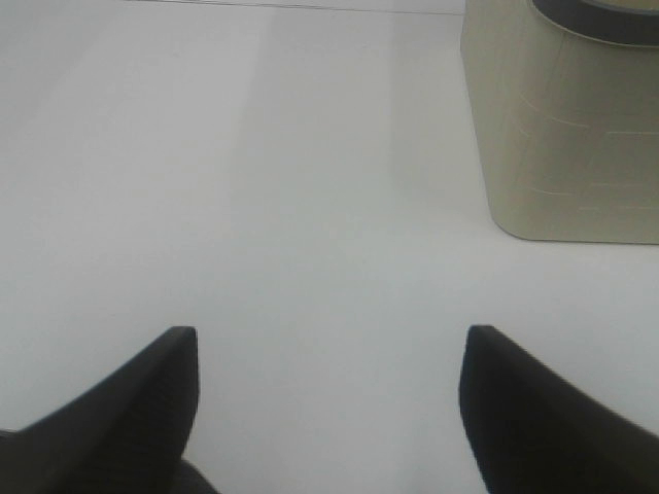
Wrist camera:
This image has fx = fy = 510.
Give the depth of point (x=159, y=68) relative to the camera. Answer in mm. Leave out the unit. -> 598
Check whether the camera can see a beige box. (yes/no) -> yes
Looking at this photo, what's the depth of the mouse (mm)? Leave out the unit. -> mouse not found
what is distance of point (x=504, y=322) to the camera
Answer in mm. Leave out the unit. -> 387
